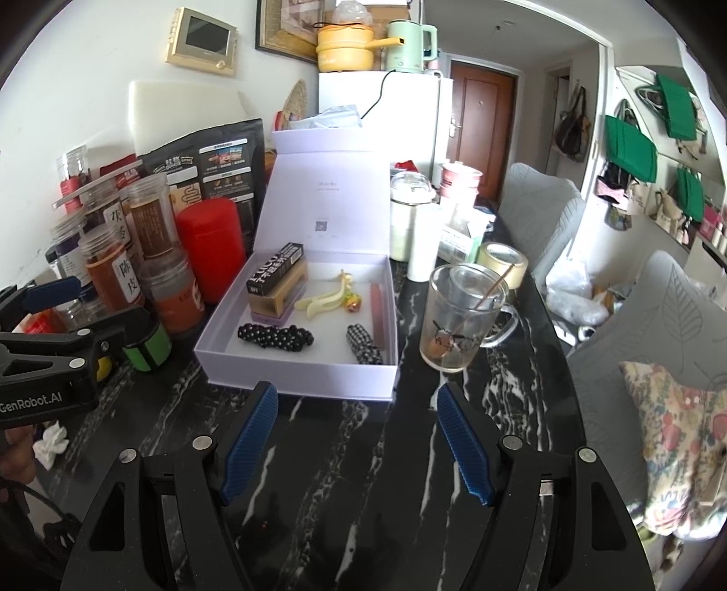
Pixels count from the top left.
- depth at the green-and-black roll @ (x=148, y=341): 28.2 centimeters
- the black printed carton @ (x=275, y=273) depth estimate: 35.6 centimeters
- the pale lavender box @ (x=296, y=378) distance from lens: 28.0 centimeters
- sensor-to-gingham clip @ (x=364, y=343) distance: 32.4 centimeters
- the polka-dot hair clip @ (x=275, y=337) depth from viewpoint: 33.6 centimeters
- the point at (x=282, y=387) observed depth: 29.3 centimeters
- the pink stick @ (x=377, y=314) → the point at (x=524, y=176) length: 72.5 centimeters
